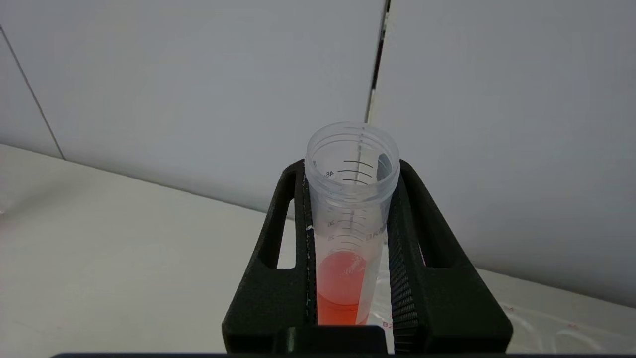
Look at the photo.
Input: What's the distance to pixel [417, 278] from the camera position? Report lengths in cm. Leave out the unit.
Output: 8
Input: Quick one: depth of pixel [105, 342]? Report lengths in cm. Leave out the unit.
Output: 24
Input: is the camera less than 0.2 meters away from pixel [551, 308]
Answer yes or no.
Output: no
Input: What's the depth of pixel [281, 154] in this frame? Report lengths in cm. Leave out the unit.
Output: 33
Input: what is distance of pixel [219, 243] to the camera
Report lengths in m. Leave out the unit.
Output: 0.32
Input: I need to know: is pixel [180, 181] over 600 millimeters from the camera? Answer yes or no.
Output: no
